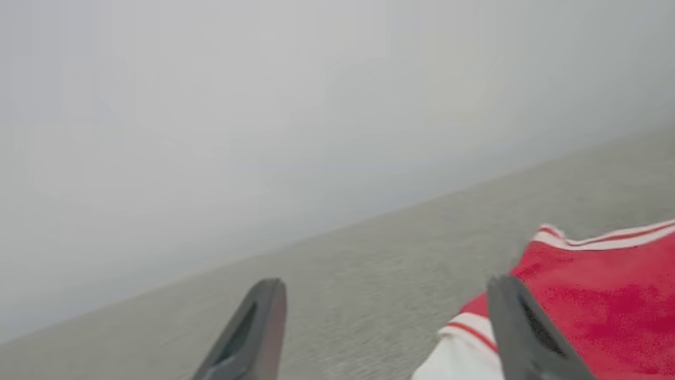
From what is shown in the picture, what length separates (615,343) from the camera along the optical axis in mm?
227

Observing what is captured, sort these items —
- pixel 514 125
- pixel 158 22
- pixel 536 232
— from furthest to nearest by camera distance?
pixel 514 125
pixel 158 22
pixel 536 232

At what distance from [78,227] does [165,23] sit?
0.206m

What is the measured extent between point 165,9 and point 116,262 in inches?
9.67

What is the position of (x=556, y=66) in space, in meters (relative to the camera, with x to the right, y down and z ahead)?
(0.243, -0.138, 0.552)

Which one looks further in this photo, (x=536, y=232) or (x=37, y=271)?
(x=37, y=271)

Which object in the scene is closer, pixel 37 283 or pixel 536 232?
pixel 536 232

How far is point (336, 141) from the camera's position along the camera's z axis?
0.522m

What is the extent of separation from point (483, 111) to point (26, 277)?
48.5 centimetres

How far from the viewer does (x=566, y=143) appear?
60.4cm

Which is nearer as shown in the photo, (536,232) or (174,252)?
(536,232)

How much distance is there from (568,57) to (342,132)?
27.0 cm

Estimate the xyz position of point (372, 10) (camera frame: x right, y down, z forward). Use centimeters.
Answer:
(3.1, -16.3, 47.2)

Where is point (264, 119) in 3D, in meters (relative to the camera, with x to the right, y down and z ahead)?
(-0.068, -0.066, 0.491)

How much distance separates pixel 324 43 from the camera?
1.554ft

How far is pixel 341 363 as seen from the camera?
27.2 centimetres

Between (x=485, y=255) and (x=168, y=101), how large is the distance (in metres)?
0.304

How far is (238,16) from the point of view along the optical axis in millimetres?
443

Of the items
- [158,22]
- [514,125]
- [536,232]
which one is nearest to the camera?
[536,232]

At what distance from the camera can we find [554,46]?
0.541 meters

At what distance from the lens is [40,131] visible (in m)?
0.444

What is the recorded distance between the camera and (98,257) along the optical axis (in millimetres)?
507

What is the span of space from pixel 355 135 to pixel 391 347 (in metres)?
0.289
